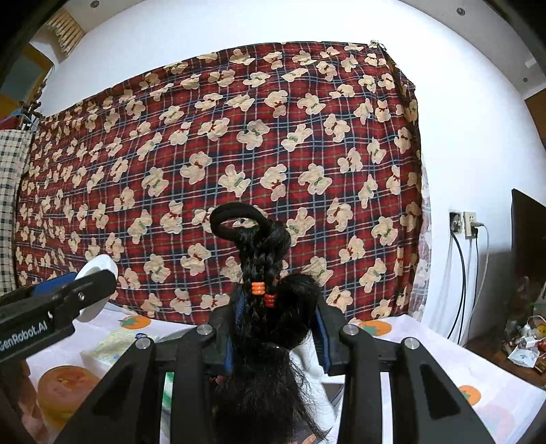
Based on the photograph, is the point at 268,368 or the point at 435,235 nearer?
the point at 268,368

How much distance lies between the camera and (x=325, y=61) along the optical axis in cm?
44.4

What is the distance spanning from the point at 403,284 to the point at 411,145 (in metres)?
0.383

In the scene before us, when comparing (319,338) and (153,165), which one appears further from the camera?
(153,165)

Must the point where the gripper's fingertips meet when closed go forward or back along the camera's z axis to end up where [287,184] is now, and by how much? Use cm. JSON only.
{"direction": "forward", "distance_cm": 31.9}

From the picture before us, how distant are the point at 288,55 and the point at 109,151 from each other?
0.614 meters

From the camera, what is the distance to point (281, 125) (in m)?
0.462

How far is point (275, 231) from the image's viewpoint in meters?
0.108

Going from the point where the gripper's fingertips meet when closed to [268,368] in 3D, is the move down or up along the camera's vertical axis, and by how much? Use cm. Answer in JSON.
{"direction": "down", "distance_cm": 2.8}

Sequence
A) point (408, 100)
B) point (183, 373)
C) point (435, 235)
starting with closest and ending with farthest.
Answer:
point (183, 373)
point (408, 100)
point (435, 235)

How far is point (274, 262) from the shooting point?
0.352 ft

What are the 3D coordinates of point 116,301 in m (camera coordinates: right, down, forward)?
(-0.458, 0.189, 0.453)

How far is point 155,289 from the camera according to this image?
44.9cm

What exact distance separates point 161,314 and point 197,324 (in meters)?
0.102

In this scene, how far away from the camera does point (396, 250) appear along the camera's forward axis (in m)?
0.478

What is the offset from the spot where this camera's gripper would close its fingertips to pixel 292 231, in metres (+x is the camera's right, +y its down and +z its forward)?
(0.036, -0.045, 0.332)

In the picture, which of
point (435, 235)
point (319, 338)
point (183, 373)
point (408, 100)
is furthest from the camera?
point (435, 235)

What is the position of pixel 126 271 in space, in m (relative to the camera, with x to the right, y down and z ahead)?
(-0.389, 0.093, 0.443)

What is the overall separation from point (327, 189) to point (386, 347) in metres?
0.426

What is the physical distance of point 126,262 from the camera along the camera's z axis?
17.41 inches

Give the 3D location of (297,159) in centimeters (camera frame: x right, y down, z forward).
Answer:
(4.9, -17.1, 44.9)

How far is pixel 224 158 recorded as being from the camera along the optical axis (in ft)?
1.473

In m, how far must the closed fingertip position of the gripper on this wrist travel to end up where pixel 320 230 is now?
0.357

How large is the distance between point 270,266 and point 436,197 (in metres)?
0.662

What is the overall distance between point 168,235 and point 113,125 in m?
0.441

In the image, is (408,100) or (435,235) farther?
(435,235)

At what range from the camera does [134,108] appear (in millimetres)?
441
